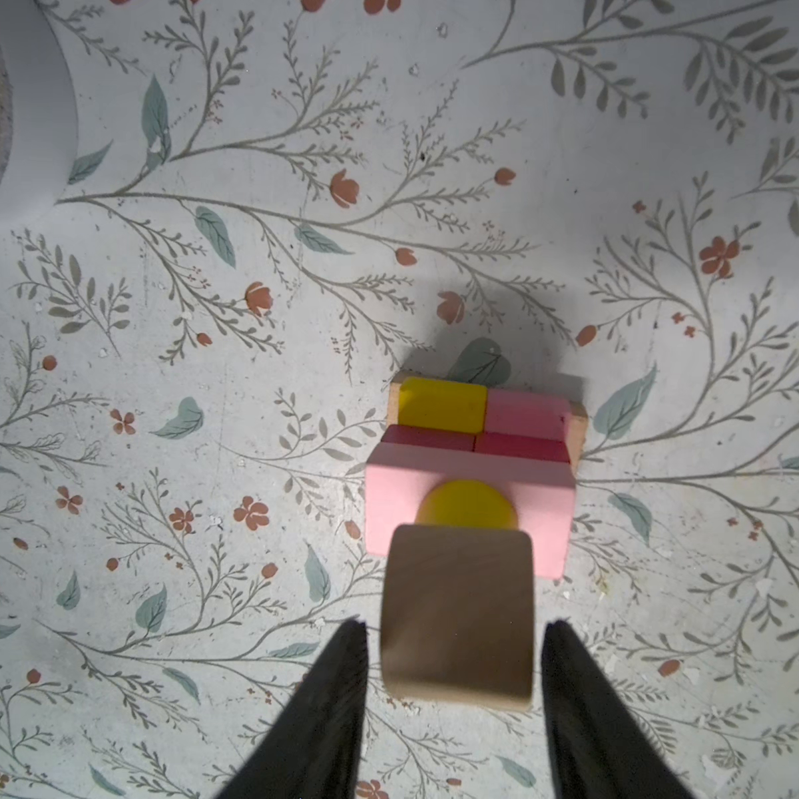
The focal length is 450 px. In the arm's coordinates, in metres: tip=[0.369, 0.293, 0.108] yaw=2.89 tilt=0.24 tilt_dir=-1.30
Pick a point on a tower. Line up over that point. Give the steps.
Tower: at (483, 443)
Where the gripper would land: (451, 645)
Gap right in the image ≈ 0.003 m
Gap up in the image ≈ 0.020 m
Image right, in the arm's axes = (cos(yaw), sin(yaw)) = (cos(2.89), sin(2.89)) = (-0.969, 0.249)
Image up, in the arm's axes = (-sin(yaw), cos(yaw)) = (-0.249, -0.969)
Move = gap right × image right + gap up × image up = 0.003 × (-0.969, 0.249) + 0.020 × (-0.249, -0.969) = (-0.008, -0.019) m
Goal = tip + move = (0.369, 0.293) + (-0.008, -0.019) = (0.361, 0.274) m
Length of the move = √((-0.008)² + (-0.019)²) = 0.021 m
Lined up before the move (within 0.02 m)? 0.021 ≥ 0.02, so no
